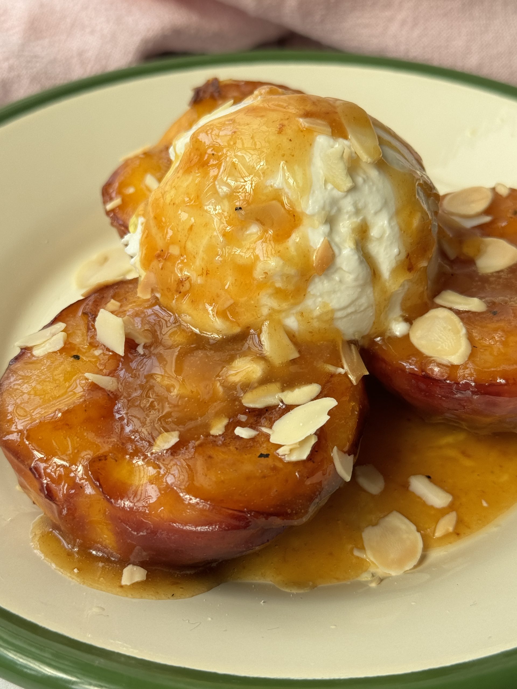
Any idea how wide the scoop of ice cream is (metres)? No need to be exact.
0.06 m
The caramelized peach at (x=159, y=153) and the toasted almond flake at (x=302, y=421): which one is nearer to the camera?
The toasted almond flake
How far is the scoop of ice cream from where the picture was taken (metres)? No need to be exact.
0.20 m
